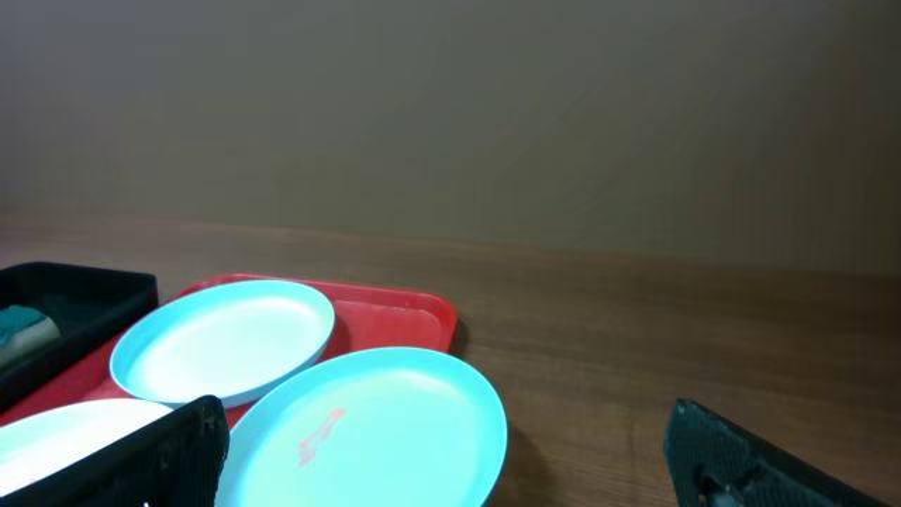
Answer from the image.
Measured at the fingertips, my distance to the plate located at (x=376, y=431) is 24.6cm.
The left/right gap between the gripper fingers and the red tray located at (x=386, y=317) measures 6.3cm to the left.
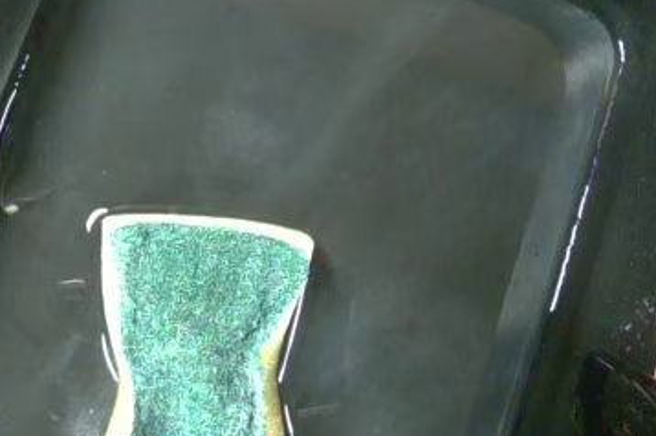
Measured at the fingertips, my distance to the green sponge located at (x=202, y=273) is 5.4cm.
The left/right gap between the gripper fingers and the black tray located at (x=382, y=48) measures 3.2cm to the right.
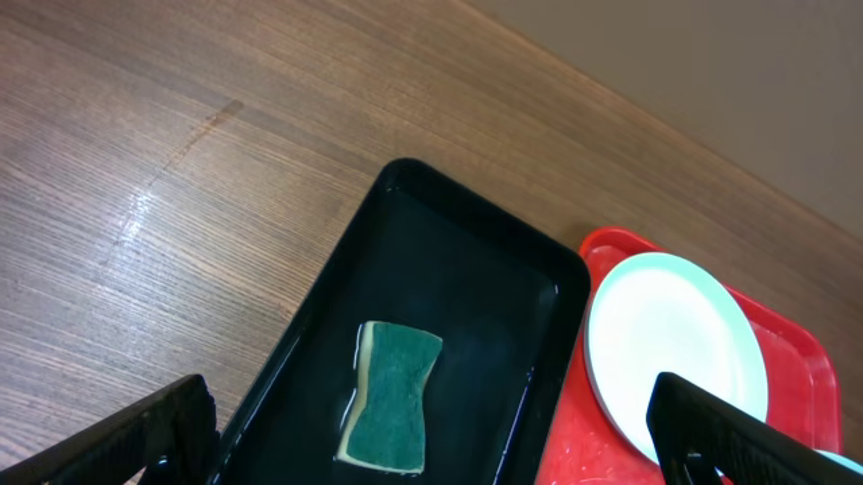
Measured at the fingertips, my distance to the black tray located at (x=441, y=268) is 25.6cm.
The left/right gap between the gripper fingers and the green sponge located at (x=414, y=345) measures 1.1cm to the left.
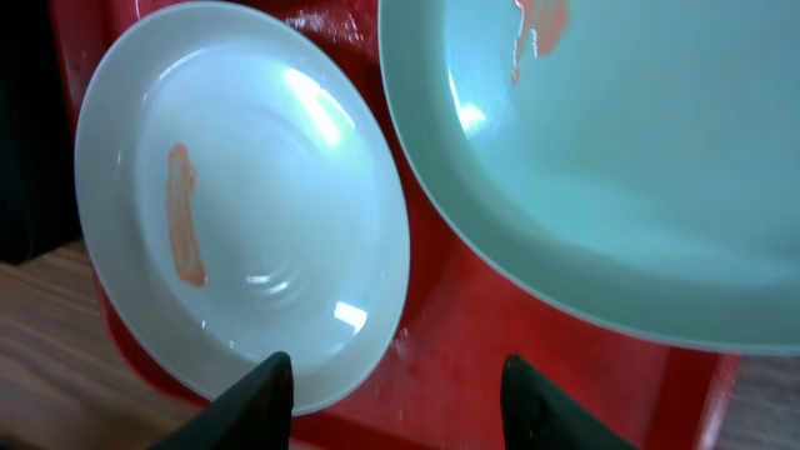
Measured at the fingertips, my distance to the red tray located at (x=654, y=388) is 11.6cm.
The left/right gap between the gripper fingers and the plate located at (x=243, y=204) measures 7.5cm to the left.
